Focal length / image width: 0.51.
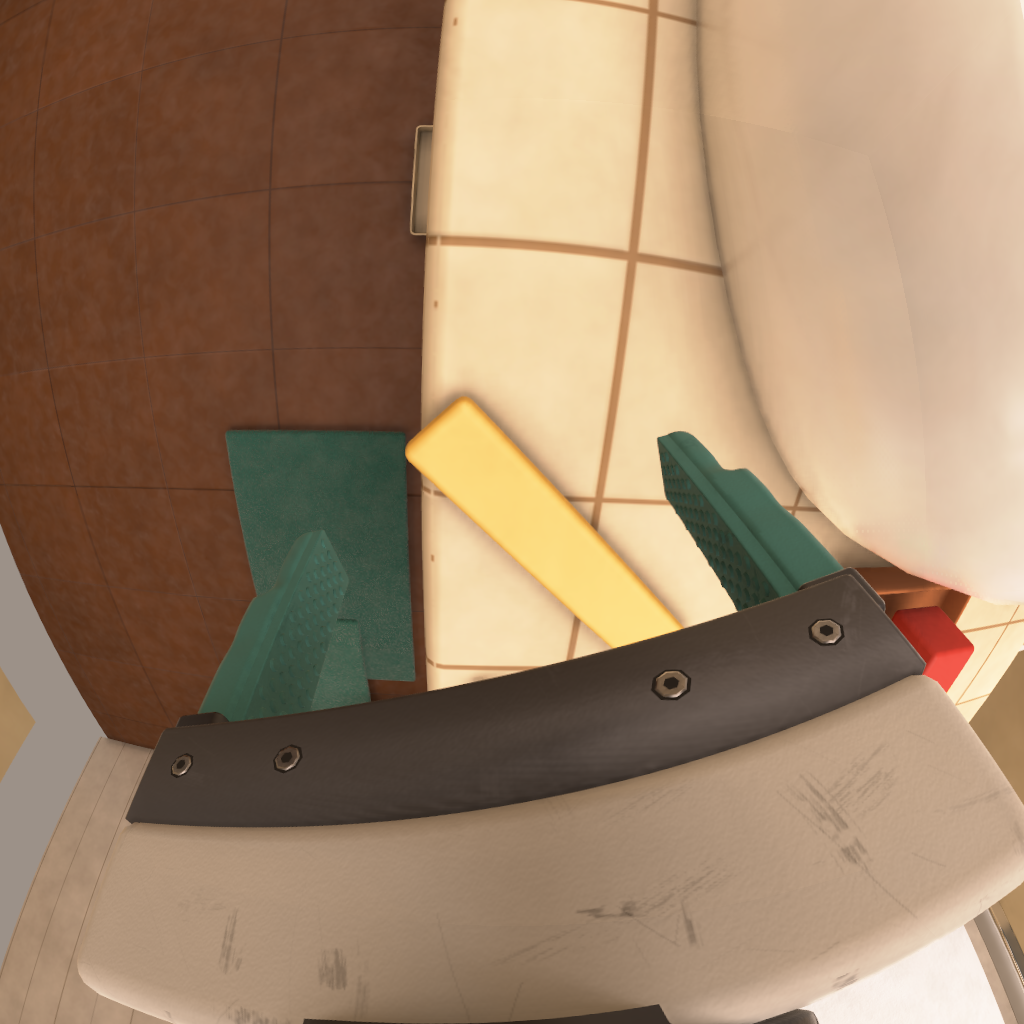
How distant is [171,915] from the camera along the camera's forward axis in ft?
0.13

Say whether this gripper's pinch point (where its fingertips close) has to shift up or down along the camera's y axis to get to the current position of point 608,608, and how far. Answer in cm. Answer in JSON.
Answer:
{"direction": "down", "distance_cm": 5.3}

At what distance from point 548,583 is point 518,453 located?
7.3 centimetres

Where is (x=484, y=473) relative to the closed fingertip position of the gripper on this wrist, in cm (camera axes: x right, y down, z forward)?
(-0.7, -1.7, 8.6)

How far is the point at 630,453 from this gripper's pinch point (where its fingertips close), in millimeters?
122

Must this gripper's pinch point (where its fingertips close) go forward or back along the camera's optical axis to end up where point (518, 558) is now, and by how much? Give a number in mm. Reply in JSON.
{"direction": "forward", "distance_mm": 110}

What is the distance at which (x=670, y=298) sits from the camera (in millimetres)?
216

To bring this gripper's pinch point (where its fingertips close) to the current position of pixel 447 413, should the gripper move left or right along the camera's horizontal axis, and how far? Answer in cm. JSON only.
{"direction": "left", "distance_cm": 2.3}

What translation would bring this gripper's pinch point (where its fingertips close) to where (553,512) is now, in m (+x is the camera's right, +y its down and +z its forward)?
(0.025, 0.000, 0.098)

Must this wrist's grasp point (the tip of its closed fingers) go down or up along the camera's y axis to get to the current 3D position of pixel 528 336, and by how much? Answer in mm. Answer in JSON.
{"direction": "up", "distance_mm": 77}

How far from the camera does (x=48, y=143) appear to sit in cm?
70.8

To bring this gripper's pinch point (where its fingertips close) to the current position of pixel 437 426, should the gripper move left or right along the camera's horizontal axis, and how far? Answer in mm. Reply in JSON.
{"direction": "left", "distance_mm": 27}

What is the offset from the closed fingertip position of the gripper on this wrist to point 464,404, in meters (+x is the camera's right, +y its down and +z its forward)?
(-0.015, -0.046, 0.071)

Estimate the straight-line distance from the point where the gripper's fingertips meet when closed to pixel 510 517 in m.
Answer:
0.10

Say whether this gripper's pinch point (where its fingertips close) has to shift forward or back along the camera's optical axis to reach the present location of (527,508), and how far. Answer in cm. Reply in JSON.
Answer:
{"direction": "forward", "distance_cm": 9.6}

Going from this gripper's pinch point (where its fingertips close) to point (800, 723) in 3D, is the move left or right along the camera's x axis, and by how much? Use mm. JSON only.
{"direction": "right", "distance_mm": 36}

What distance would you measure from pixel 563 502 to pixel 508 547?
0.115 ft

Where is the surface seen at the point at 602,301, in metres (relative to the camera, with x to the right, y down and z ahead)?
(0.040, -0.092, 0.216)

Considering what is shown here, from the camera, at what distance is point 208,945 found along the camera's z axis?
3.7 cm

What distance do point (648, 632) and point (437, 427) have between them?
168 millimetres
